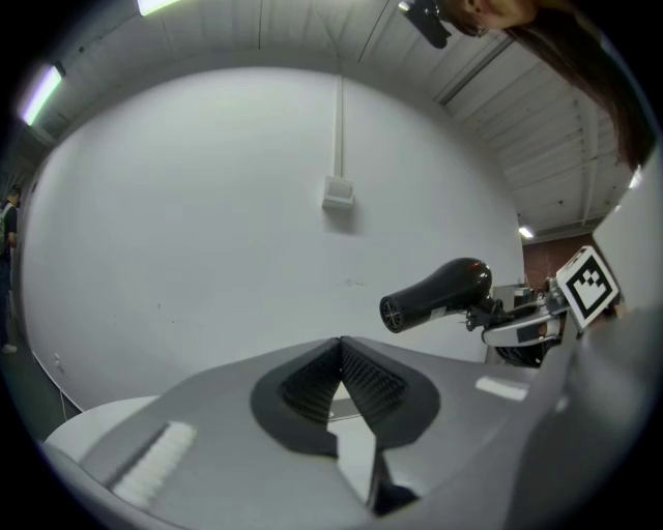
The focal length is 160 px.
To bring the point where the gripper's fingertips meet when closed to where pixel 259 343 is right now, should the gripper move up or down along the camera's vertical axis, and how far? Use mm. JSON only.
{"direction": "down", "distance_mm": 164}

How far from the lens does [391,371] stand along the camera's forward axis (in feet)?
0.204

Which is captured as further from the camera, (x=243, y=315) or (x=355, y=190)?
(x=355, y=190)

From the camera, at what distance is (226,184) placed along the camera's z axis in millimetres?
385

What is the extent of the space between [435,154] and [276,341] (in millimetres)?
1078

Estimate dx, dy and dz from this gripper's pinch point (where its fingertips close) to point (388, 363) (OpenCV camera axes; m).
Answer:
(0.020, -0.002, -0.041)

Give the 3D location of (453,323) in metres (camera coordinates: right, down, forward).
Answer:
(0.519, 0.267, 0.561)

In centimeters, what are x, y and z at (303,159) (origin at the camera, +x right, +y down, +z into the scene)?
(-10.2, -33.7, 45.2)

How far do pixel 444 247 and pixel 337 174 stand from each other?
51.8cm

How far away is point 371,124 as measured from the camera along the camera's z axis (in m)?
0.548

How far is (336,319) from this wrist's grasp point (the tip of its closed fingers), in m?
0.339

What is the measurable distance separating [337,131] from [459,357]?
1.133 meters

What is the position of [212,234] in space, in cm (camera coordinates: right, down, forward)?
(-33.6, -7.8, 36.5)

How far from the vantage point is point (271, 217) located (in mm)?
412

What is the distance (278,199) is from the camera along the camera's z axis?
16.58 inches

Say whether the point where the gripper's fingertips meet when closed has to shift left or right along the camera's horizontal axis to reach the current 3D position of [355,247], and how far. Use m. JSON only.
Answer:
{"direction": "right", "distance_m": 0.057}

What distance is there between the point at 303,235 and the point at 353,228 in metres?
0.156

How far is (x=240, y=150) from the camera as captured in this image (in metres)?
0.402

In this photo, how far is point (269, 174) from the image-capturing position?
42.1cm

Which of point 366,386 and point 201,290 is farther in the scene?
point 201,290

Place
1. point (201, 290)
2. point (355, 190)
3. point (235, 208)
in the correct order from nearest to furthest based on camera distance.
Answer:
1. point (201, 290)
2. point (235, 208)
3. point (355, 190)

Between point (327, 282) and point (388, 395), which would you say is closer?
point (388, 395)

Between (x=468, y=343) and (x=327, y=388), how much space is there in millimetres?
907

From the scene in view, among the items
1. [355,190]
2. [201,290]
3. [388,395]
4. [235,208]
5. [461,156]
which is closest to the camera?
[388,395]

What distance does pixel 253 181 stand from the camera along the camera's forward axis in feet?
1.333

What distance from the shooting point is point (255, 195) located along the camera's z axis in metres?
0.405

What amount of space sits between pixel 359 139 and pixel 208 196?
57.6 cm
